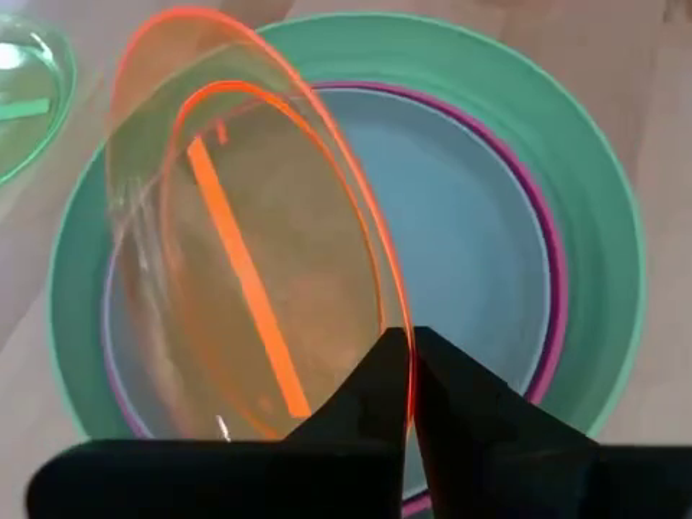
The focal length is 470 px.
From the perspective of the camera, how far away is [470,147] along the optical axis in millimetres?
215

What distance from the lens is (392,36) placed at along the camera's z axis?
0.808 feet

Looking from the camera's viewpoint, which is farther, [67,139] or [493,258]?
[67,139]

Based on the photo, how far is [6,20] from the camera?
346 millimetres

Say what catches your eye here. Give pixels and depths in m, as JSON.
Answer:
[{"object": "pale blue-grey plate", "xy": [457, 216], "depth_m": 0.209}, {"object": "magenta plate", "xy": [554, 247], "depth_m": 0.191}]

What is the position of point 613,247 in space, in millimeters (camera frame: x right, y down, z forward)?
(112, -5, 190)

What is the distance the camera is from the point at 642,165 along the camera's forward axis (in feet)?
0.841

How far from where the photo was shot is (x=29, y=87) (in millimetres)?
315

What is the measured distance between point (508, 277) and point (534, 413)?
13.5 centimetres

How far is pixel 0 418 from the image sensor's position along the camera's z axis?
8.98 inches

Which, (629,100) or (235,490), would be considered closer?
(235,490)

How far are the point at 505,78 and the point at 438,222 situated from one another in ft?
0.271

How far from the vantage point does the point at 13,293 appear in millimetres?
254

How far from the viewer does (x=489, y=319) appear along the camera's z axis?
188 millimetres

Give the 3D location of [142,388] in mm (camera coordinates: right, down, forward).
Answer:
(-79, 50, 183)

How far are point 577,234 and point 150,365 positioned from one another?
185 mm

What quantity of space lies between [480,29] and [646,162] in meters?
0.136

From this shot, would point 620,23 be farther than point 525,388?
Yes
